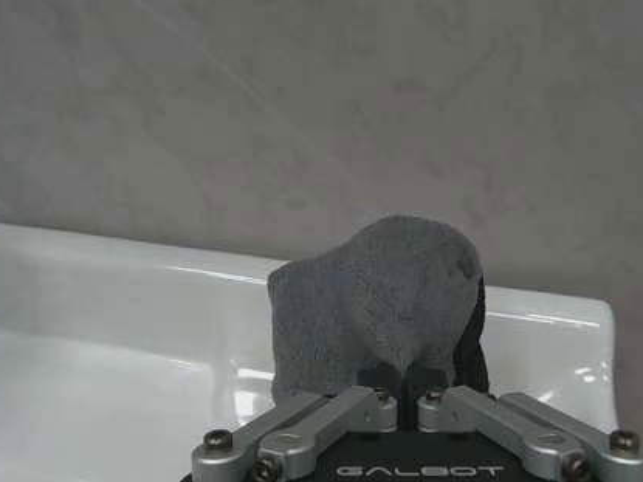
- point <318, 174> camera range (mm): 336
- larger camera distance point <56, 225> or point <594, 72>: point <56, 225>
- depth reading for point <632, 307> (mm): 344
- farther from viewpoint point <155, 312> vs point <495, 148>: point <155, 312>
- point <460, 206> depth value (mm): 330
